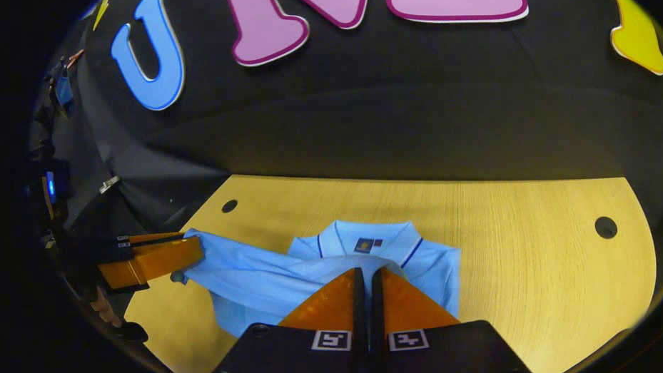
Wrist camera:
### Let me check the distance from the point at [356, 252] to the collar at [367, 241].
around 28 millimetres

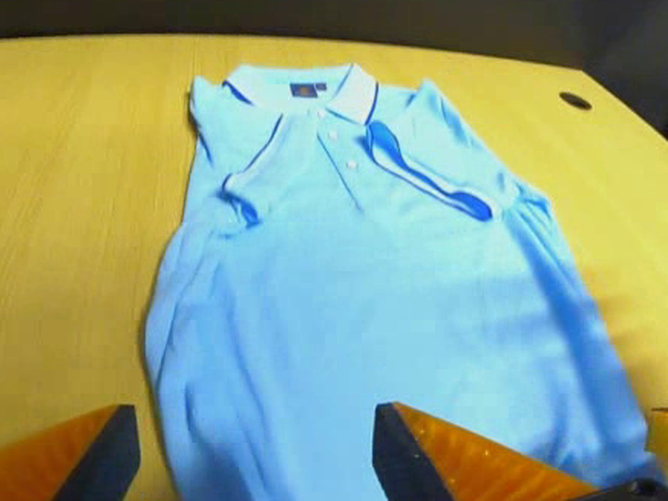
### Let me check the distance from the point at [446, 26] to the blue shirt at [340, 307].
around 531 millimetres

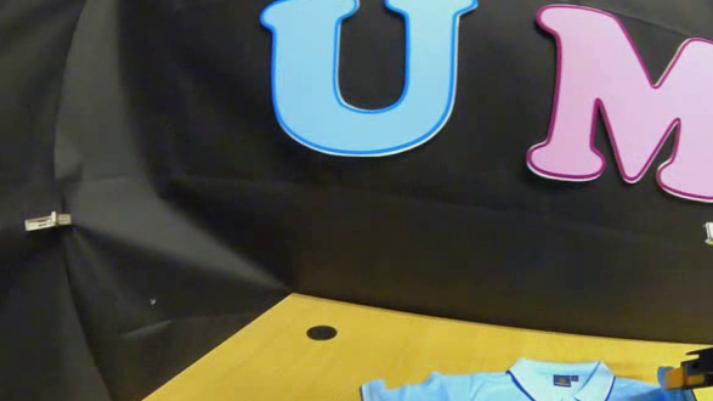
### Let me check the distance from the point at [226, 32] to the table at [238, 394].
around 657 millimetres

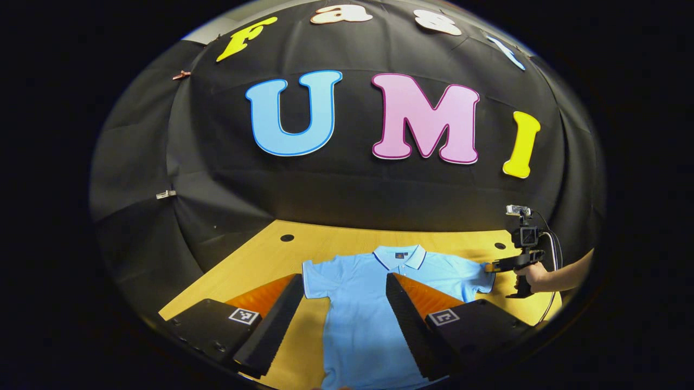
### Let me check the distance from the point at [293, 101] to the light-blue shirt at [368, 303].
around 655 millimetres

